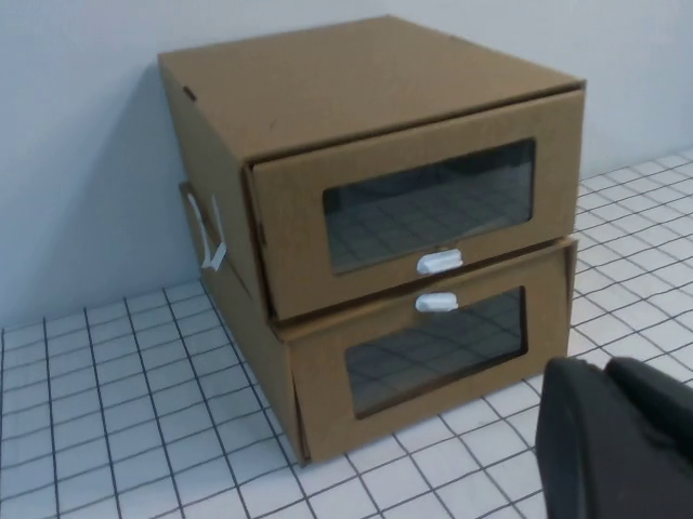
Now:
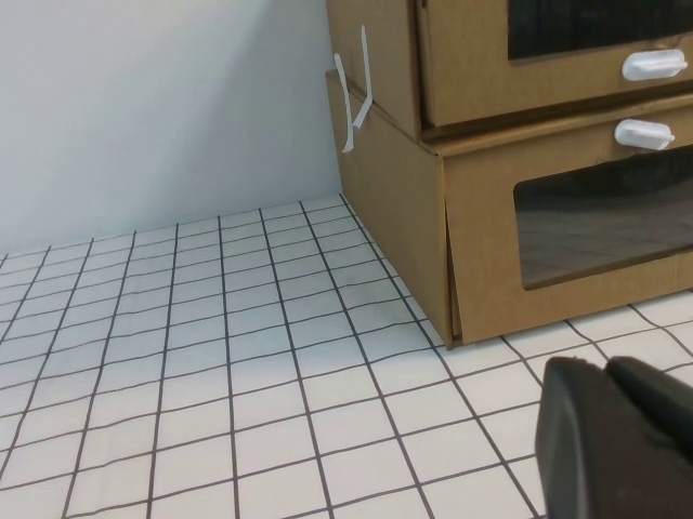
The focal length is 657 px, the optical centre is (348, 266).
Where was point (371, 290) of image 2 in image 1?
[236, 401]
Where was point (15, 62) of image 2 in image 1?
out of view
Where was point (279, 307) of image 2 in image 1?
[156, 425]
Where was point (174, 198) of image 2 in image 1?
[39, 296]
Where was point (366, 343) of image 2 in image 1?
[234, 463]
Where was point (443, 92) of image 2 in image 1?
[285, 297]
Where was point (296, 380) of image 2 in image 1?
[177, 508]
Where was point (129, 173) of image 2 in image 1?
out of view
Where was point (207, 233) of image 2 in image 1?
[76, 331]
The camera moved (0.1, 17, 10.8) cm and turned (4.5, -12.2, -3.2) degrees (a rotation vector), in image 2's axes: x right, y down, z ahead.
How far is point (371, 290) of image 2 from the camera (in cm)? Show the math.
Match in image 1: (236, 401)
Lens distortion: small
Corrected for the turn = (236, 401) rotated by (-4.5, 12.2, 3.2) degrees = (367, 451)
Shift in y = 451 - 290 = 161 px
Pixels from centre = 451 - 266 = 185 px
Depth = (focal length * move down - pixels from centre * move ahead) / shift = (657 * 17 - 185 * 10.8) / 161 = (11169 - 1998) / 161 = 9171 / 161 = 57.0 cm
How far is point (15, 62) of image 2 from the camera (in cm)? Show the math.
Match in image 1: out of view, so can't triangulate
Depth: about 69.5 cm
